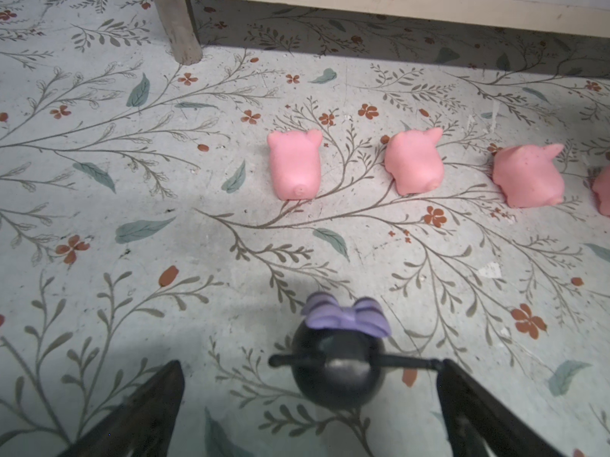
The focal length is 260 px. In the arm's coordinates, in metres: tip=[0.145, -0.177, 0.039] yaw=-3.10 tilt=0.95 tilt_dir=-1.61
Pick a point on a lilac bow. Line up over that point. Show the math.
Lilac bow: at (331, 316)
Spot straight below the gripper: (307, 377)
Gap right in the image ≈ 0.007 m
Gap up in the image ≈ 0.017 m
Image right, in the arm's axes = (cos(yaw), sin(yaw)) = (cos(-3.10), sin(-3.10)) = (-0.999, -0.042)
Image up, in the arm's axes = (-sin(yaw), cos(yaw)) = (0.042, -0.999)
Move = gap right × image right + gap up × image up = 0.007 × (-0.999, -0.042) + 0.017 × (0.042, -0.999) = (-0.006, -0.017) m
New position = tip + move = (0.145, -0.177) + (-0.006, -0.017) = (0.139, -0.194) m
Length of the move = √((-0.006)² + (-0.017)²) = 0.018 m
Lined up to begin with (within 0.02 m)? 0.018 < 0.02, so yes
